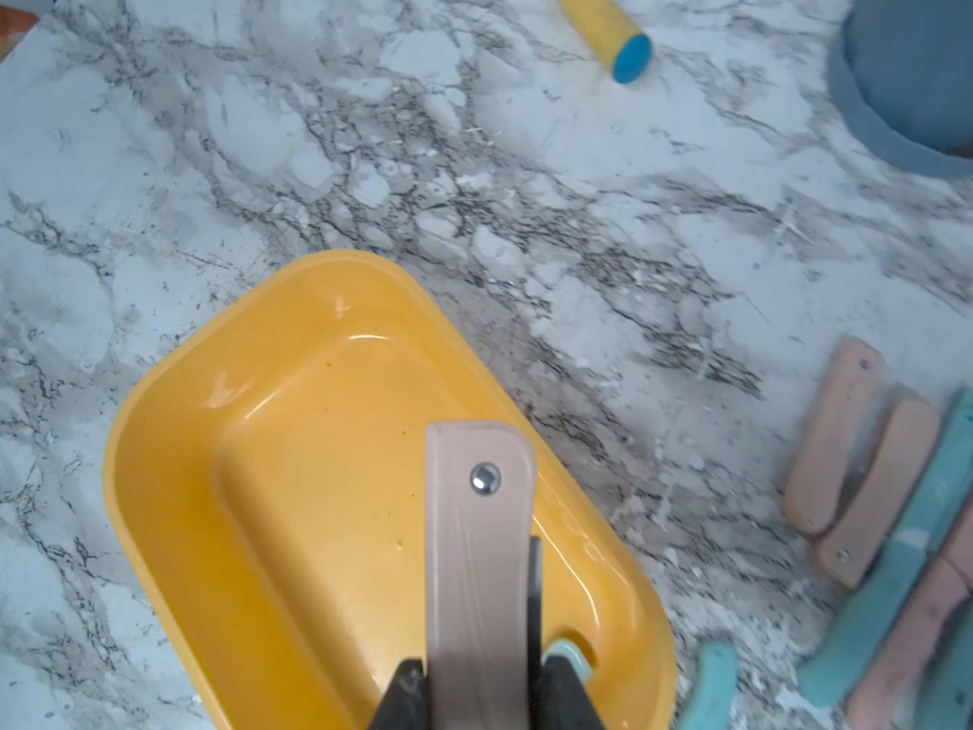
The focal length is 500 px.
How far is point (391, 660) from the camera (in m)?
0.249
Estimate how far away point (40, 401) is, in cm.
29.4
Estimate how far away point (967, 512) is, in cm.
24.5
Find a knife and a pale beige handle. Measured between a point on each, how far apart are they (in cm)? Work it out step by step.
Knife: pixel (833, 669), depth ≈ 23.3 cm
Pale beige handle: pixel (858, 364), depth ≈ 26.6 cm
Offset in the image plane ≈ 14.1 cm
Depth offset = 26.6 − 23.3 = 3.3 cm
Total distance = √(offset in the image plane² + depth offset²) = √(14.1² + 3.3²) = 14.5 cm
